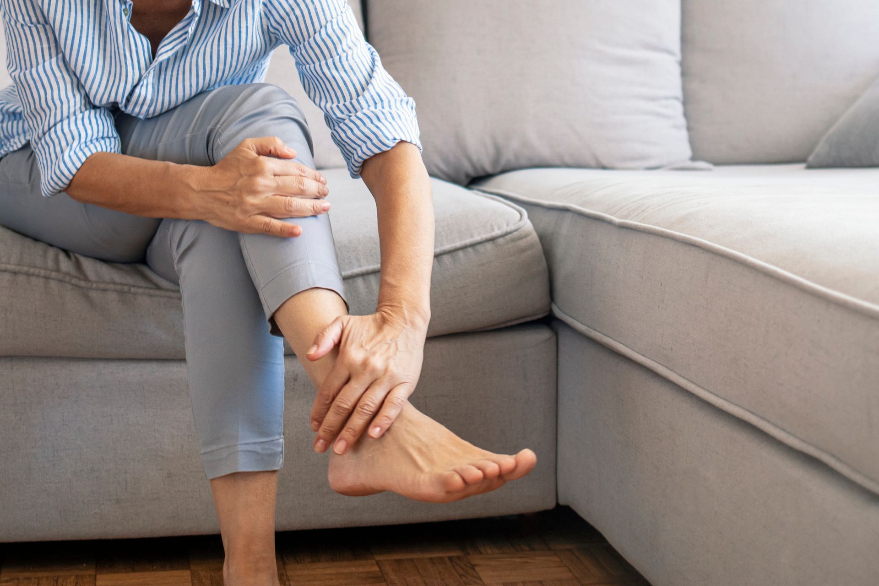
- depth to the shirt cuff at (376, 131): 4.5 ft.
